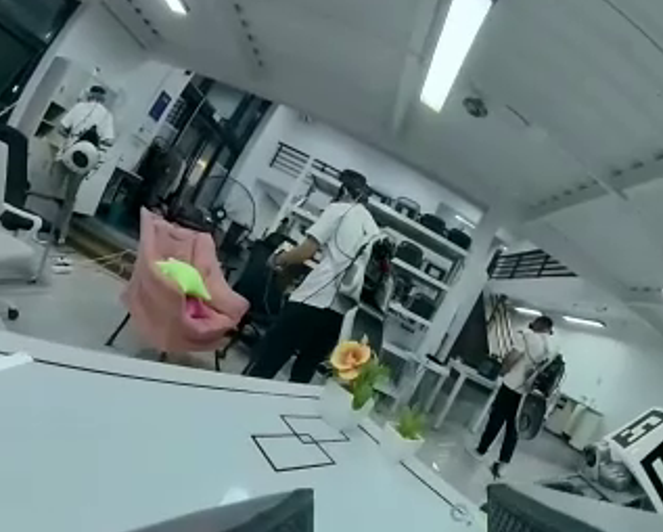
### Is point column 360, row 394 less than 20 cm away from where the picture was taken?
No

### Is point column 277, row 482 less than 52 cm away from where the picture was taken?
Yes

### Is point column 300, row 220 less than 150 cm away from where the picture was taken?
No

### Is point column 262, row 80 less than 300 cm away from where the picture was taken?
No

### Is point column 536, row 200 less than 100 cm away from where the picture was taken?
No

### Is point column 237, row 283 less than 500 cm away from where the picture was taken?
Yes

